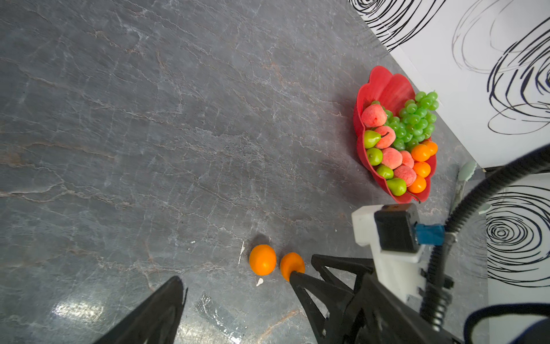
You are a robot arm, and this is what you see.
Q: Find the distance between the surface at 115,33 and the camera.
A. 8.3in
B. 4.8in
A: A
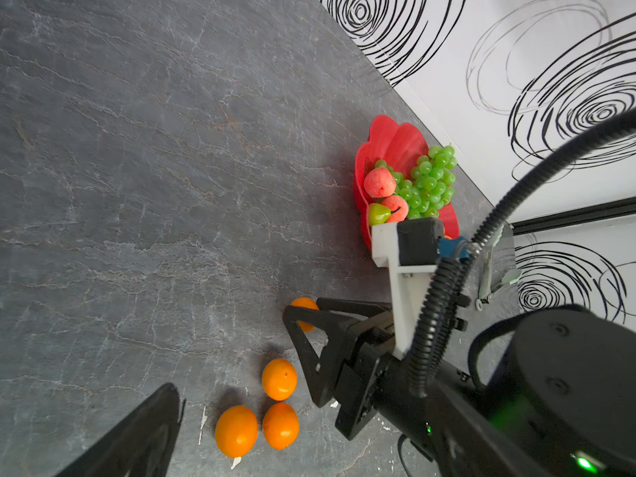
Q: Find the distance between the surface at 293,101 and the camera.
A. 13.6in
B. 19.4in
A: A
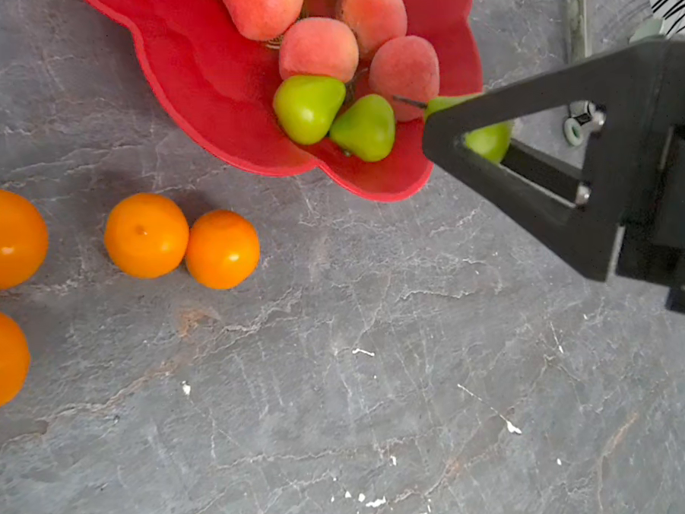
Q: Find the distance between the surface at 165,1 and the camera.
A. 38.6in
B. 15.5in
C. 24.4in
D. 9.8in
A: D
